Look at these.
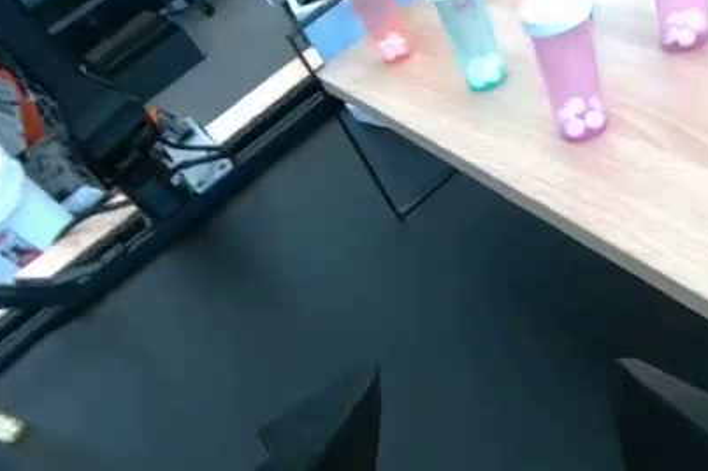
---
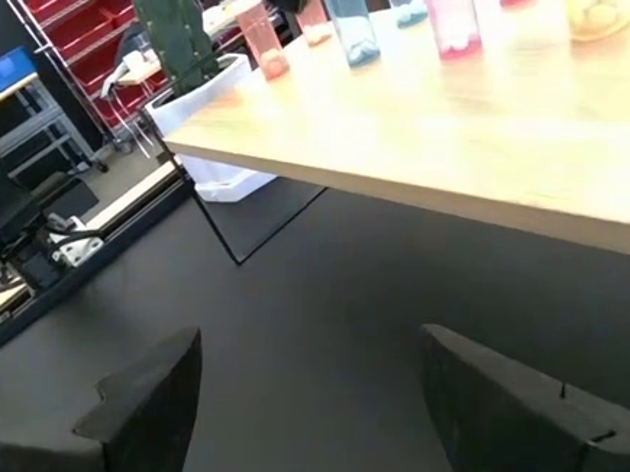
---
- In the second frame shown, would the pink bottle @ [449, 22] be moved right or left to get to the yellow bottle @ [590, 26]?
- right
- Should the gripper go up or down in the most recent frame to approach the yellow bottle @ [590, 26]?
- up
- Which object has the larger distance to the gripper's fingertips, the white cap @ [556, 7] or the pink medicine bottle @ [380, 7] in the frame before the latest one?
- the pink medicine bottle
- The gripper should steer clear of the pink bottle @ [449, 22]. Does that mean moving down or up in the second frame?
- down
